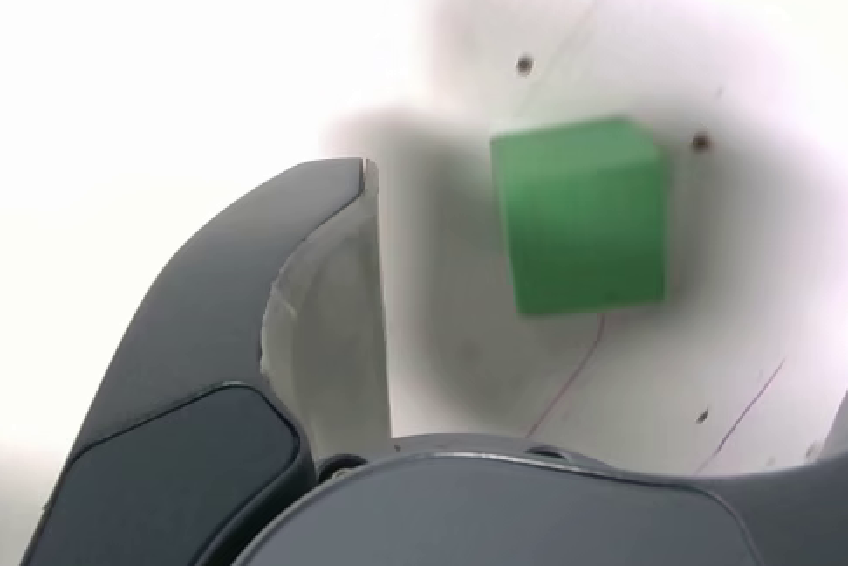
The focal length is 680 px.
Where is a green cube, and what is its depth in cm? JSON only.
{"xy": [581, 213], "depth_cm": 17.7}
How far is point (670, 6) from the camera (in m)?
0.187
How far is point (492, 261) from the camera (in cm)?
22.2
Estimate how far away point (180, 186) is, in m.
0.222
